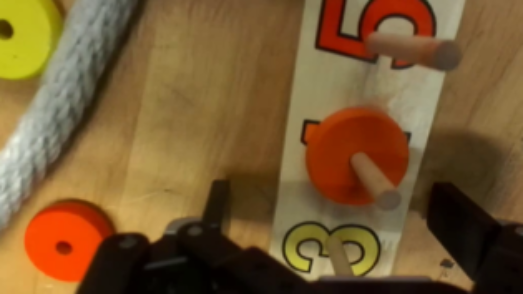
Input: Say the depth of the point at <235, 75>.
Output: 15 centimetres
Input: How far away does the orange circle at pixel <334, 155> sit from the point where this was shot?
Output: 14 centimetres
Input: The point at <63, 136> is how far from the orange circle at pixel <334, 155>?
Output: 10 centimetres
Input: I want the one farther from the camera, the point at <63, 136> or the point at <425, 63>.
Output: the point at <63, 136>
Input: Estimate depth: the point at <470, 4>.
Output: 14 centimetres
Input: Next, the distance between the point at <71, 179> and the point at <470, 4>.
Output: 17 centimetres
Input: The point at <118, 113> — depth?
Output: 15 centimetres
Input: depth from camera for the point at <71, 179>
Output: 16 centimetres
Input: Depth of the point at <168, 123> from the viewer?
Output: 15 centimetres
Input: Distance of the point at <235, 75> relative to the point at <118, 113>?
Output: 5 centimetres
